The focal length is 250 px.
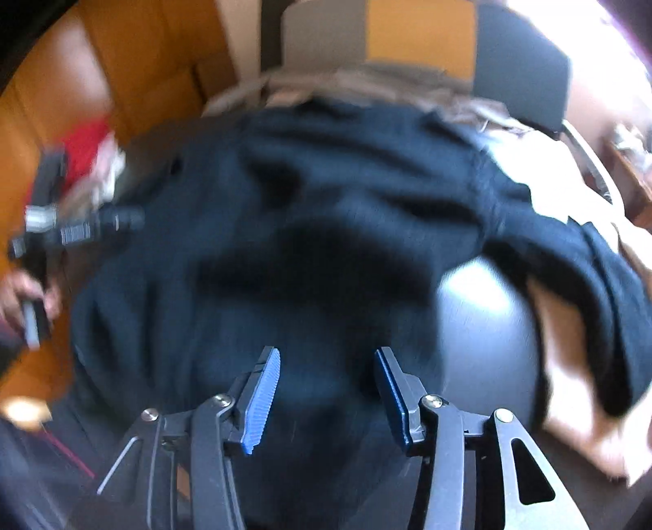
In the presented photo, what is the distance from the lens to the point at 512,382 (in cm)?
12.0

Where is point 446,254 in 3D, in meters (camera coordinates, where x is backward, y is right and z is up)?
(-0.166, 0.089, 0.023)

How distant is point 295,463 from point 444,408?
0.090 metres

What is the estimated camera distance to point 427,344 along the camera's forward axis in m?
0.131

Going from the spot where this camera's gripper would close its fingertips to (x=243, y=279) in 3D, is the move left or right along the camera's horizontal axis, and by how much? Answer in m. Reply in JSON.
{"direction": "left", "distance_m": 0.059}

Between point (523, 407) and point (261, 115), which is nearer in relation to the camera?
point (523, 407)

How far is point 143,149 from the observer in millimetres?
444

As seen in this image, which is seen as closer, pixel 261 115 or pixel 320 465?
pixel 320 465

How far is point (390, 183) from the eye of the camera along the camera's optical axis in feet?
0.686

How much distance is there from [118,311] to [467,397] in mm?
278

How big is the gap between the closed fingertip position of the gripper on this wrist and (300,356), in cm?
1.7

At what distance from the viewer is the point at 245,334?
146 mm

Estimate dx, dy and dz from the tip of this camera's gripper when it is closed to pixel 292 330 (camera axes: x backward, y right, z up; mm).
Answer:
(-15, -21, 10)

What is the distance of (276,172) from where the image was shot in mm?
235

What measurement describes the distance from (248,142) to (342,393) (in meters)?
0.307

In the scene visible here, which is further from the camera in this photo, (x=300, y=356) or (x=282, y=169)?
(x=282, y=169)

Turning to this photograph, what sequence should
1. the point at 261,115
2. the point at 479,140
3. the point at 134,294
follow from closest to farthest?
the point at 134,294, the point at 479,140, the point at 261,115

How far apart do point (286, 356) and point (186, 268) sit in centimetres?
11.7

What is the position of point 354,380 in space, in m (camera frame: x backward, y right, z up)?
(-0.125, 0.015, -0.051)

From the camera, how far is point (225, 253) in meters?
0.183

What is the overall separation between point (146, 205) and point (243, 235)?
19.0cm

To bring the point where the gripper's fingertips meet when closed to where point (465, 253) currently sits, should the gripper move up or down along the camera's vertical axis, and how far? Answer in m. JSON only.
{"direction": "up", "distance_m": 0.060}

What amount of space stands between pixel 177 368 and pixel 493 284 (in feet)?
0.752

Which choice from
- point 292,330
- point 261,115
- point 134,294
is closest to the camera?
point 292,330

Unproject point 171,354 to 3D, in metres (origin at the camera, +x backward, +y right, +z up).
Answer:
(-0.144, -0.106, -0.048)

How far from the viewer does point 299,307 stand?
0.156 meters

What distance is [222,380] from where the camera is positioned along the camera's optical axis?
13.2 centimetres
